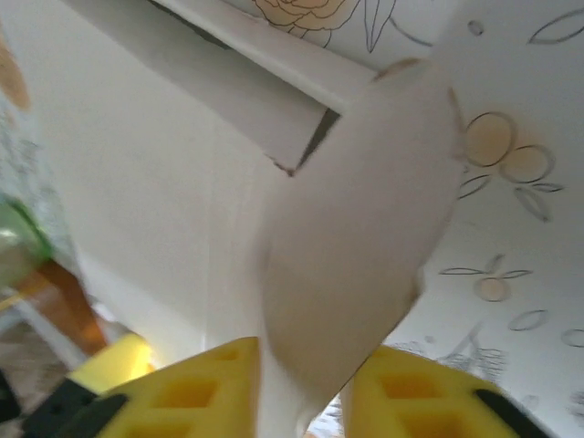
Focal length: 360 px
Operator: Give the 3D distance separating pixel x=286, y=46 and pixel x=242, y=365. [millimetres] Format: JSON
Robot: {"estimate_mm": 80}
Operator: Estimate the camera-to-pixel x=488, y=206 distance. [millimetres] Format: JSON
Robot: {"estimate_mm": 89}
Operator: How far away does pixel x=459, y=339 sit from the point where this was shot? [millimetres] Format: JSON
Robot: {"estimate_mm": 114}
